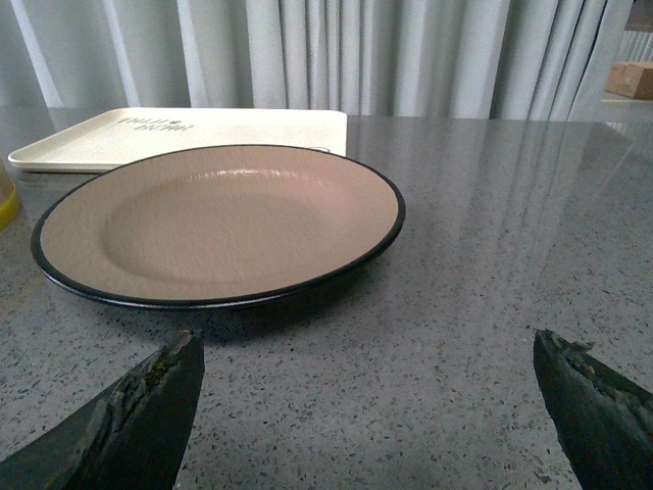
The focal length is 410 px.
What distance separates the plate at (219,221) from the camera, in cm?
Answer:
30.5 centimetres
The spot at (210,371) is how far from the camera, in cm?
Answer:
20.0 centimetres
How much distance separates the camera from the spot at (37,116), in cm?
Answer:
67.9 centimetres
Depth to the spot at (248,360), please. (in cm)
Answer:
20.6 centimetres
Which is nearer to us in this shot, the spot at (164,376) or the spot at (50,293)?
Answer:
The spot at (164,376)
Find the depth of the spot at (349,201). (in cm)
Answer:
29.3 centimetres
